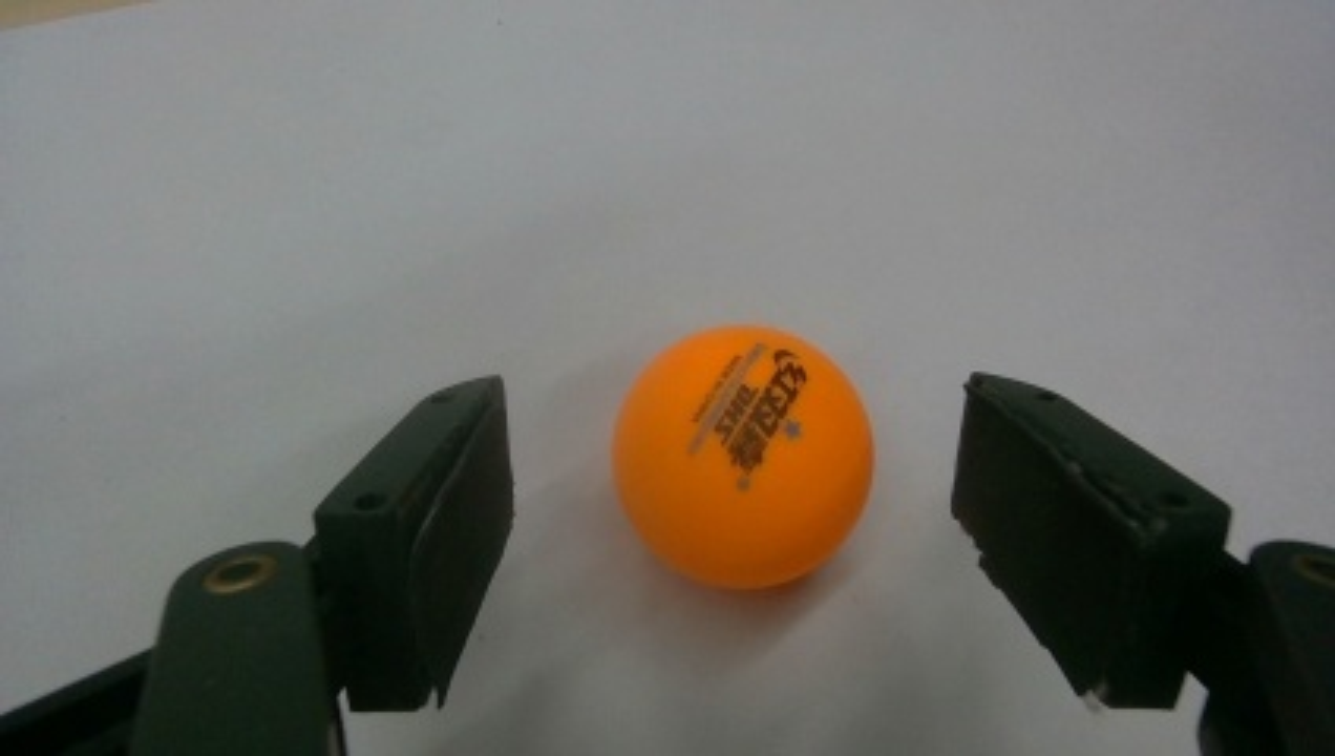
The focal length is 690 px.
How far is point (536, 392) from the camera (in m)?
0.134
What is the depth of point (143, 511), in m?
0.113
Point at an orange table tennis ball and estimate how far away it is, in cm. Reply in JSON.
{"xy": [744, 455], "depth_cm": 8.8}
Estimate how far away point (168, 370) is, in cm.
12.8
